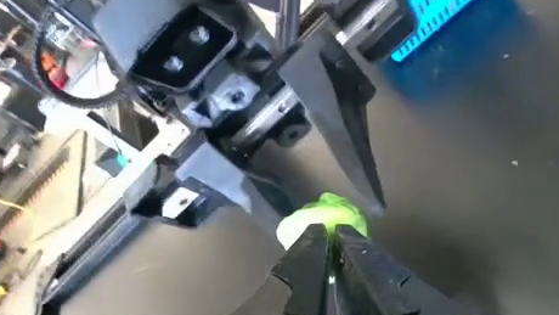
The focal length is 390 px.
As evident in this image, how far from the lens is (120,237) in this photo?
547 millimetres

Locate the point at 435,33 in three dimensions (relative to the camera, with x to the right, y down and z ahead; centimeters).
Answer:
(15.0, -11.9, 37.7)

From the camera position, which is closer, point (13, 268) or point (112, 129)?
point (112, 129)

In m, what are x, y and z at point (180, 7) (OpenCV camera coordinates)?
(-0.041, -0.062, 0.168)

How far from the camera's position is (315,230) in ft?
0.321

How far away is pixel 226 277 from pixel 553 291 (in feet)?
0.862

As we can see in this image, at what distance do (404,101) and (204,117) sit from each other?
8.34 inches

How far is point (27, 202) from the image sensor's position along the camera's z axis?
3934 millimetres

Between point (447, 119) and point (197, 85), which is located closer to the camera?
point (197, 85)

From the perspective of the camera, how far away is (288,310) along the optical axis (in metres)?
0.059

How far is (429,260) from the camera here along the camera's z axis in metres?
0.254

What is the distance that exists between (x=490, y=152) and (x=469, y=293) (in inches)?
4.00

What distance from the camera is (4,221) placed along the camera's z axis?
404.4 cm

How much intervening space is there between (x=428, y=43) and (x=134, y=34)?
29.5cm

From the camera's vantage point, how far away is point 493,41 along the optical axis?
1.066 feet

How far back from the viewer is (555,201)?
225 millimetres

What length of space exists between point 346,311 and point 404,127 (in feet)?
0.901

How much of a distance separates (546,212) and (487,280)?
54 mm

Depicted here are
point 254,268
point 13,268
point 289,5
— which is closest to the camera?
point 289,5

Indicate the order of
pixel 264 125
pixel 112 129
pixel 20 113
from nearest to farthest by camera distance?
pixel 264 125
pixel 112 129
pixel 20 113

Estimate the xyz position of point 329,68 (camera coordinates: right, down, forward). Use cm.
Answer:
(2.3, -4.0, 18.0)

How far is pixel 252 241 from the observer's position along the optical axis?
375mm
